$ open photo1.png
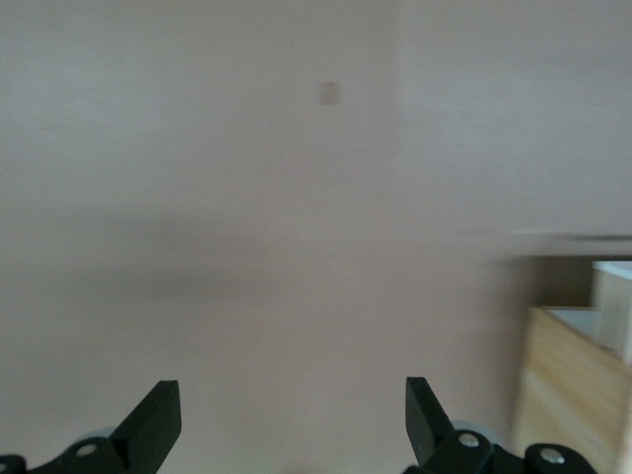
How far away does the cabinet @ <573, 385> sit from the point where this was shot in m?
0.496

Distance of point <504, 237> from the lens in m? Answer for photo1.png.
0.572

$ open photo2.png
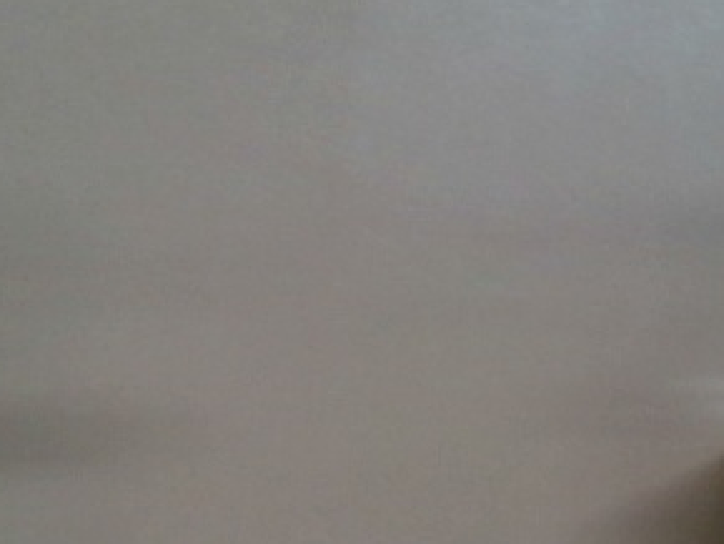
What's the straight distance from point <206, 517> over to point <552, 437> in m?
0.200

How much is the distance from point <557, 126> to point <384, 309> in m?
0.131

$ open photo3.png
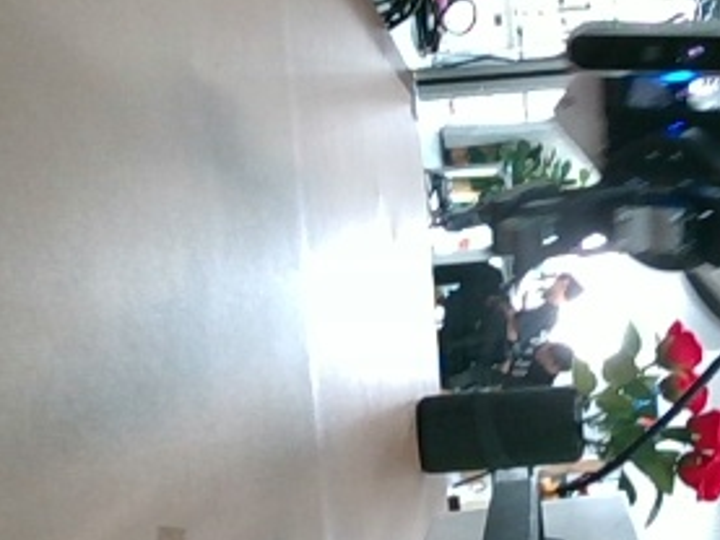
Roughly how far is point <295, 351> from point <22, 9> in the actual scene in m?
0.354

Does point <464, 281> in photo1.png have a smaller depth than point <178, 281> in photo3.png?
nope

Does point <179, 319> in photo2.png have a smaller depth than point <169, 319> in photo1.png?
yep

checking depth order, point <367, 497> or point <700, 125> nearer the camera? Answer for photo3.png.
point <700, 125>

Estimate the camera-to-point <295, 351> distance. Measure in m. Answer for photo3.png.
0.681

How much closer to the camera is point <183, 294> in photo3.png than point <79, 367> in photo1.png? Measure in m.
0.129

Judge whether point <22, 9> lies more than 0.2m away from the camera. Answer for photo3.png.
yep

